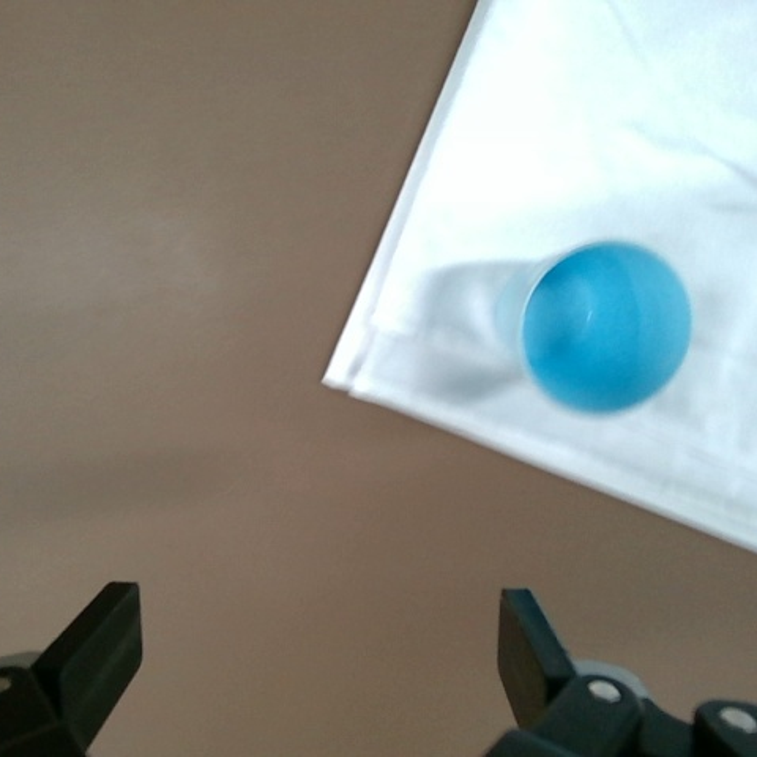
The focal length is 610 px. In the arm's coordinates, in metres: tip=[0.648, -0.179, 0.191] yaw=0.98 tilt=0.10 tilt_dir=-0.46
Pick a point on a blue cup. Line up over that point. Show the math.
Blue cup: at (601, 330)
Going straight down, the gripper lands at: (337, 431)
Offset right in the picture ≈ 0.147 m
Offset up in the picture ≈ 0.058 m
Picture right, in the arm's axes = (cos(yaw), sin(yaw)) = (cos(0.98), sin(0.98)) = (0.557, 0.830)
Picture up, in the arm's axes = (-sin(yaw), cos(yaw)) = (-0.830, 0.557)
Move = offset right × picture right + offset up × picture up = 0.147 × (0.557, 0.830) + 0.058 × (-0.830, 0.557) = (0.034, 0.154) m
New position = tip + move = (0.648, -0.179) + (0.034, 0.154) = (0.682, -0.025) m
Distance to move = √(0.034² + 0.154²) = 0.158 m
Lined up before the move (within 0.02 m)? 0.158 ≥ 0.02, so no
